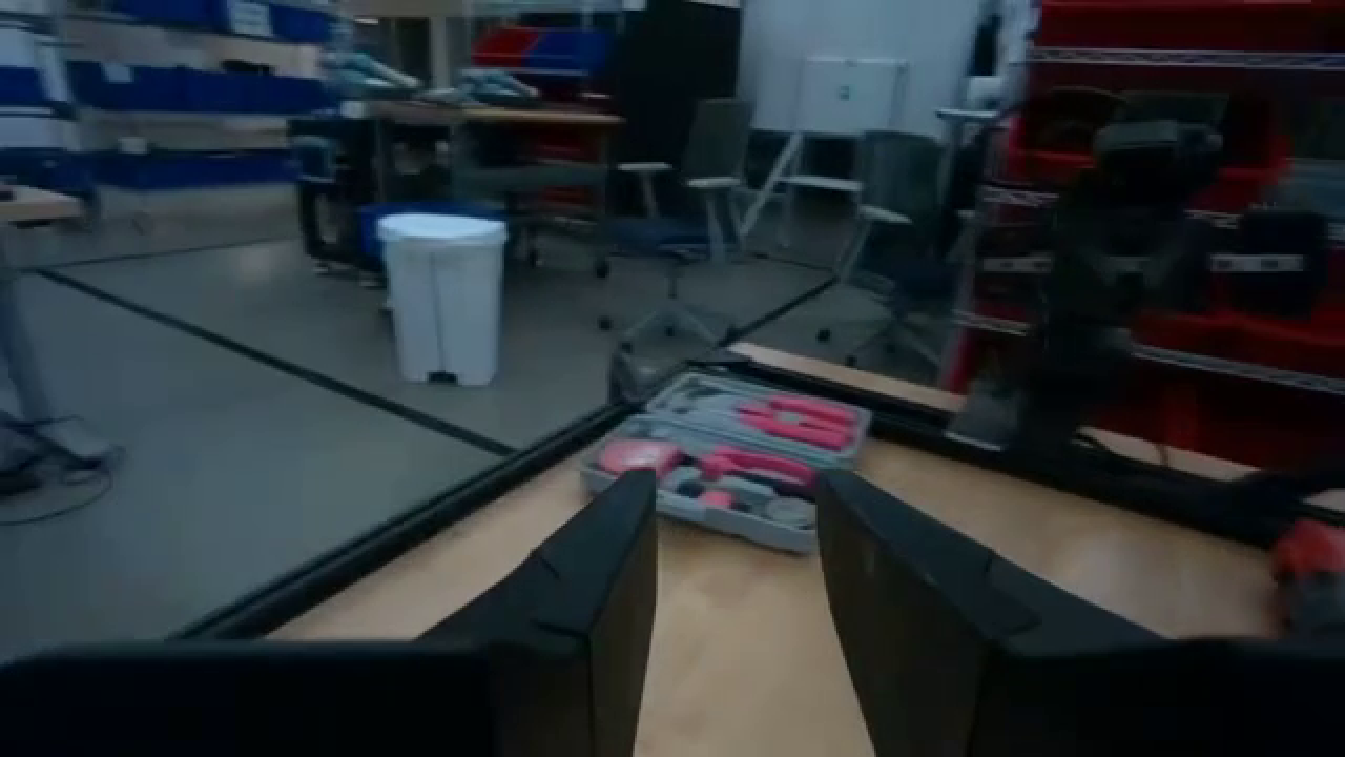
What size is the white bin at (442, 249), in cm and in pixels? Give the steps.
Real size ≈ 61.4 cm
Edges: (432, 372), (443, 215)
Size in pixels = √((443 - 432)² + (372 - 215)²) = 157 px
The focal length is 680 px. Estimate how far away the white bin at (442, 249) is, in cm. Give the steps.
Depth = focal length · real size / size in pixels = 680 · 61.4 / 157 = 265.9 cm
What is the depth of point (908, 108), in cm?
479.4
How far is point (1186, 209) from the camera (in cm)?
43.5
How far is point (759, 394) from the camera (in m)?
0.73
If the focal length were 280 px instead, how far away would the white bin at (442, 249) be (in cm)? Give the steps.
Depth = focal length · real size / size in pixels = 280 · 61.4 / 157 = 109.5 cm
